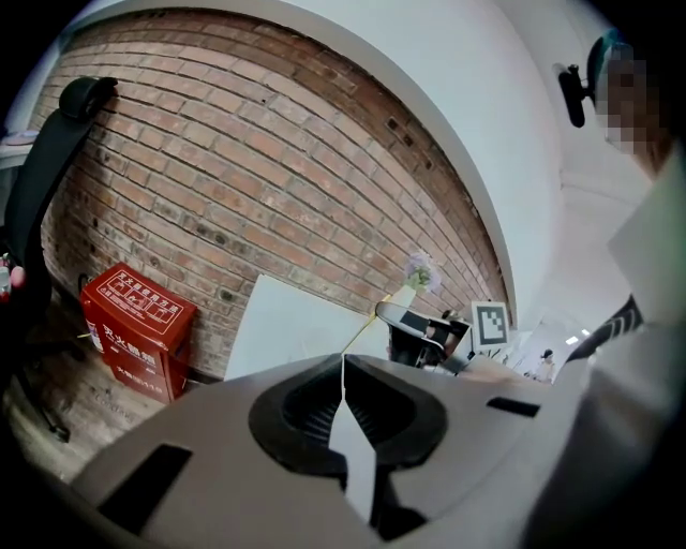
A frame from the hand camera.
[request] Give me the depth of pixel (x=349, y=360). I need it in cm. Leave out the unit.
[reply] 9.6
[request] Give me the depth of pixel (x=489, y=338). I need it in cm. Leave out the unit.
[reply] 15.8
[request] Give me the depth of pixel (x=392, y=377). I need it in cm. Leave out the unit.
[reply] 7.1
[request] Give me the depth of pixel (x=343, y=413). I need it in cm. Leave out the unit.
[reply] 22.7
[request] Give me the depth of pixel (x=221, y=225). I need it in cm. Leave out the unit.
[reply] 39.4
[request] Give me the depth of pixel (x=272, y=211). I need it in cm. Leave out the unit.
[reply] 42.5
